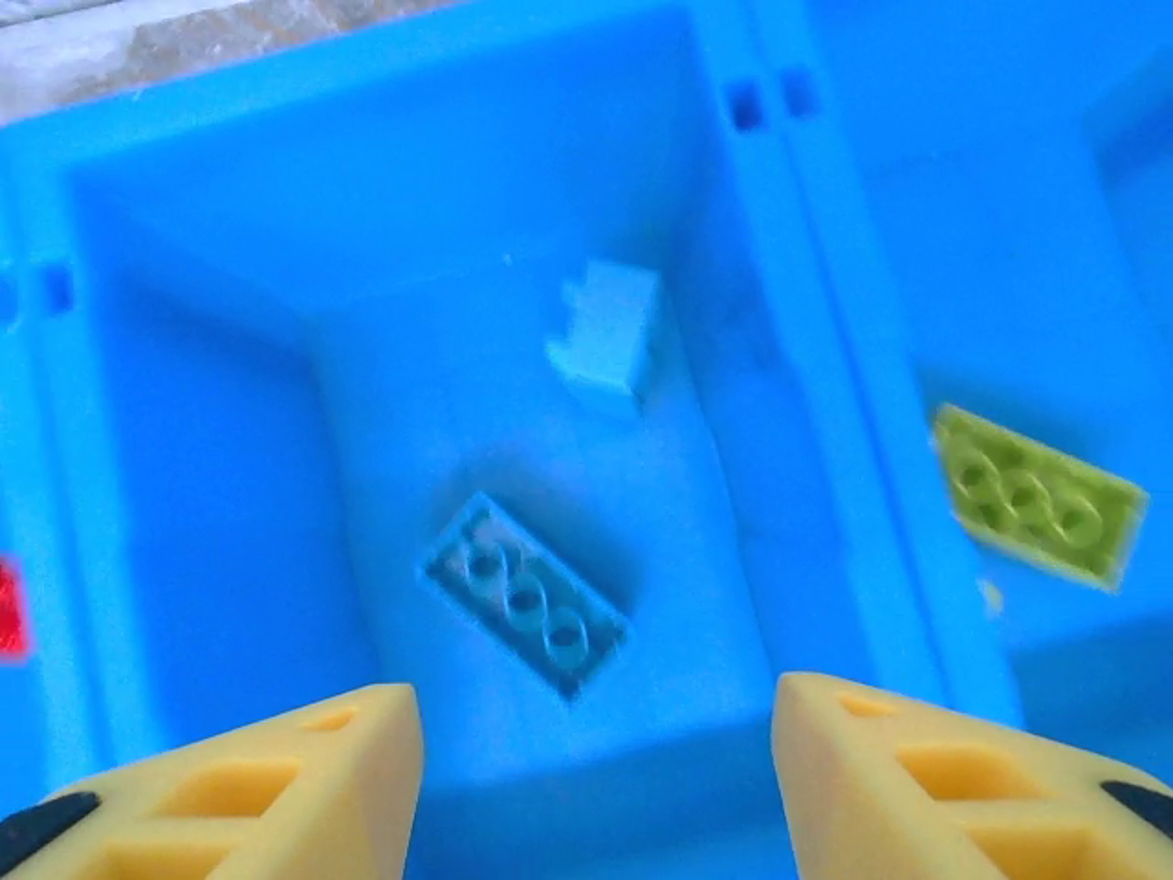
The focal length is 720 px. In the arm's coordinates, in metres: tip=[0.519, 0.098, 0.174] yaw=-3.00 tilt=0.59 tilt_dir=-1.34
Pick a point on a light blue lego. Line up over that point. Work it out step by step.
Light blue lego: at (600, 362)
Spot straight below the gripper: (619, 615)
Error right in the picture ≈ -0.003 m
Error up in the picture ≈ 0.067 m
Picture right, in the arm's axes = (cos(yaw), sin(yaw)) = (cos(-3.00), sin(-3.00)) = (-0.990, -0.141)
Picture up, in the arm's axes = (-sin(yaw), cos(yaw)) = (0.141, -0.990)
Move = error right × picture right + error up × picture up = -0.003 × (-0.990, -0.141) + 0.067 × (0.141, -0.990) = (0.012, -0.066) m
Target = tip + move = (0.519, 0.098) + (0.012, -0.066) = (0.531, 0.032) m
Distance to move = √(0.012² + (-0.066)²) = 0.067 m
Lined up already (within 0.02 m)? 0.067 ≥ 0.02, so no
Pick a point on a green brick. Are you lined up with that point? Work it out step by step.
Green brick: at (1029, 499)
Spot straight below the gripper: (619, 615)
Error right in the picture ≈ 0.128 m
Error up in the picture ≈ 0.032 m
Picture right, in the arm's axes = (cos(yaw), sin(yaw)) = (cos(-3.00), sin(-3.00)) = (-0.990, -0.141)
Picture up, in the arm's axes = (-sin(yaw), cos(yaw)) = (0.141, -0.990)
Move = error right × picture right + error up × picture up = 0.128 × (-0.990, -0.141) + 0.032 × (0.141, -0.990) = (-0.122, -0.050) m
Target = tip + move = (0.519, 0.098) + (-0.122, -0.050) = (0.397, 0.048) m
Distance to move = √((-0.122)² + (-0.050)²) = 0.132 m
Lined up (within 0.02 m)? 0.132 ≥ 0.02, so no
